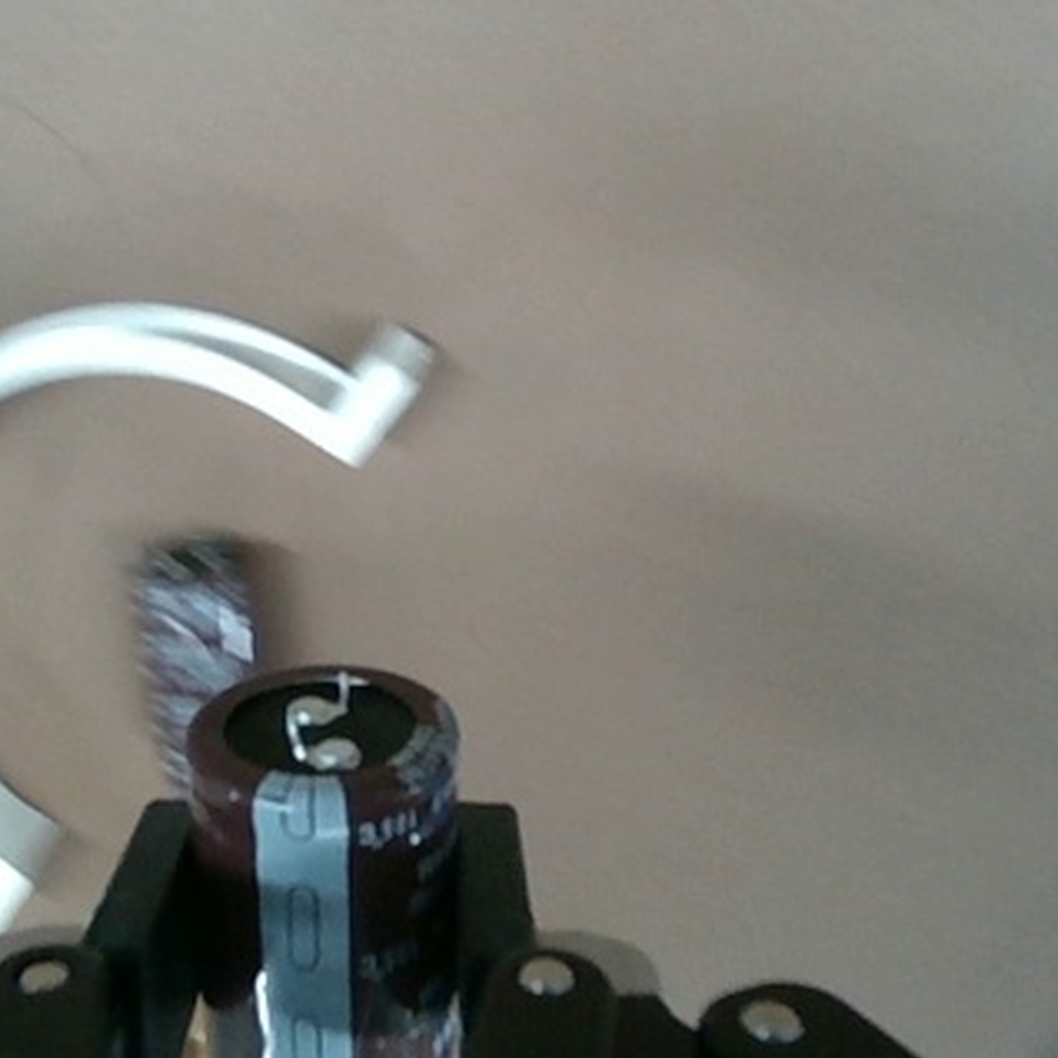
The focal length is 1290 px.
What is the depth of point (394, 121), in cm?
28.6
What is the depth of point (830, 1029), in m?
0.108
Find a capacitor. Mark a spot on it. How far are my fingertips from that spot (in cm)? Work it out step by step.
Where the fingertips would meet: pixel (325, 921), depth ≈ 16.4 cm
Capacitor: pixel (317, 766), depth ≈ 13.6 cm
Ahead = object depth - fingertip depth = 13.6 - 16.4 = -2.8 cm
Right of the fingertips ≈ 0.1 cm
Down from the fingertips ≈ -2.7 cm
Total distance = sqrt(ahead^2 + right^2 + down^2) = sqrt((-2.8)^2 + 0.1^2 + (-2.7)^2) = 3.9 cm
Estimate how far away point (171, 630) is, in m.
0.303
